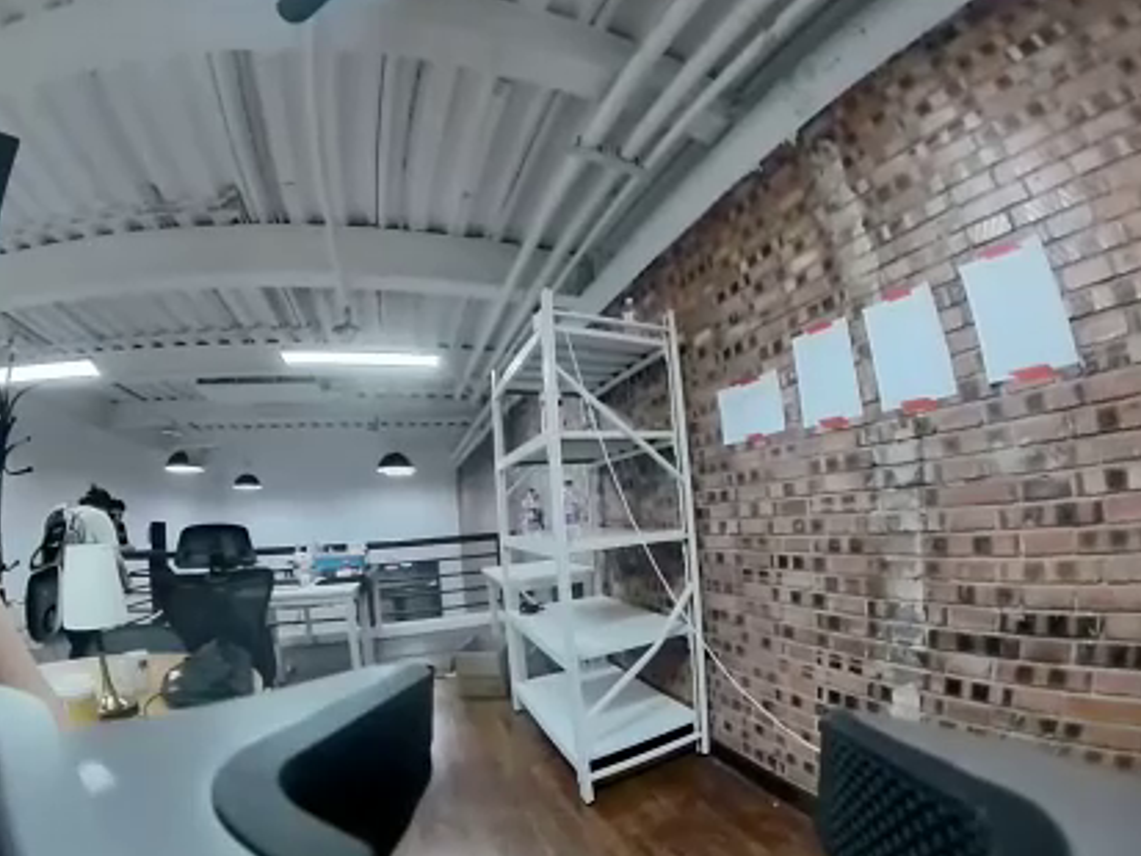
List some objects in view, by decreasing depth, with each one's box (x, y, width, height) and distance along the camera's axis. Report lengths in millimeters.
1. white desk: [481, 561, 116, 140]; 2332 mm
2. white metal shelf: [500, 431, 174, 38]; 1898 mm
3. white metal shelf: [508, 596, 180, 67]; 1870 mm
4. white metal shelf: [517, 668, 179, 100]; 1766 mm
5. white metal shelf: [506, 527, 182, 31]; 1658 mm
6. white paper sheet: [718, 370, 67, 75]; 1455 mm
7. white paper sheet: [793, 318, 69, 110]; 1157 mm
8. white paper sheet: [865, 284, 91, 130]; 933 mm

